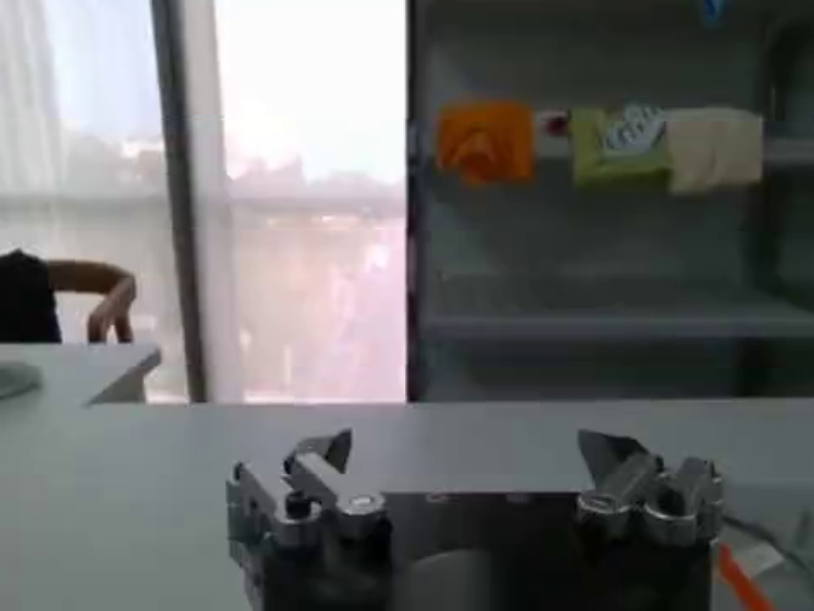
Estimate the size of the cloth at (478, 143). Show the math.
Real size ~ 18.0 cm
Edges: (438, 143), (532, 143)
Apparent size = 532 - 438 = 94 px
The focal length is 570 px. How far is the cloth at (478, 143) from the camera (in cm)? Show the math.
Depth = focal length * real size / apparent size = 570 * 18.0 / 94 = 109.1 cm
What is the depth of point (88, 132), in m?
1.66
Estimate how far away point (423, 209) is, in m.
1.48
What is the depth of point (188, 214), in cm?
168.6
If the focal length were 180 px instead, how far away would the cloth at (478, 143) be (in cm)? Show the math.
Depth = focal length * real size / apparent size = 180 * 18.0 / 94 = 34.5 cm
